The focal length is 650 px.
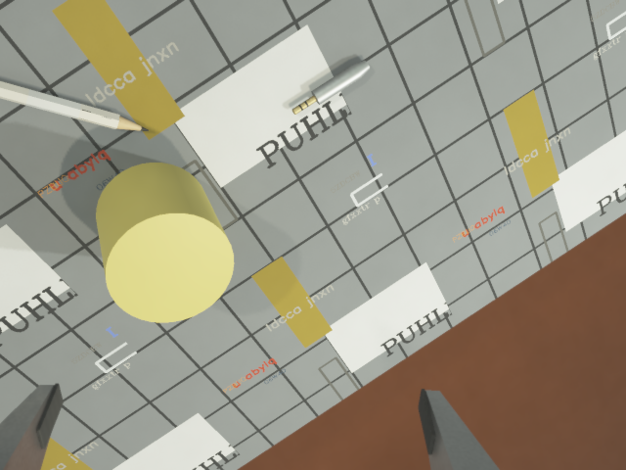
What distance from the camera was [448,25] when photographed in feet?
1.163

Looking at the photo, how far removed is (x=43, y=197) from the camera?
0.320m

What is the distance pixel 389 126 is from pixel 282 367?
0.176 m

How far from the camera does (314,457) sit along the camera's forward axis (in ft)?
6.425

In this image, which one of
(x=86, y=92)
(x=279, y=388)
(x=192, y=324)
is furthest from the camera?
(x=279, y=388)

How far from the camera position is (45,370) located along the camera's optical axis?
37.1 cm

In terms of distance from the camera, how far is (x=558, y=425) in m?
2.336

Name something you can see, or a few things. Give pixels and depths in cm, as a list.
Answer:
- plug (335, 85): 33.9 cm
- cylinder (161, 244): 29.1 cm
- pencil (28, 97): 28.8 cm

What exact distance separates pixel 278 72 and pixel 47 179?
0.128 meters

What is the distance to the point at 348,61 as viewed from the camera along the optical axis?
0.344 m

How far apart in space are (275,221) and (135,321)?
0.331 feet

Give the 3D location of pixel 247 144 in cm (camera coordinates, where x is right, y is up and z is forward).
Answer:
(-3.5, 4.9, 34.6)

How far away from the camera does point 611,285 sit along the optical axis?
6.719 ft

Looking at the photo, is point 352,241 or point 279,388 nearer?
point 352,241

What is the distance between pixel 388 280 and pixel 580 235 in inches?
5.98

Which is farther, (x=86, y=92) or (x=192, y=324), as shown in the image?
(x=192, y=324)

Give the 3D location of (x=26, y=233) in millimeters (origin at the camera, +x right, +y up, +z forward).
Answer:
(-147, 1, 327)

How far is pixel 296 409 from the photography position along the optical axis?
46.0 centimetres
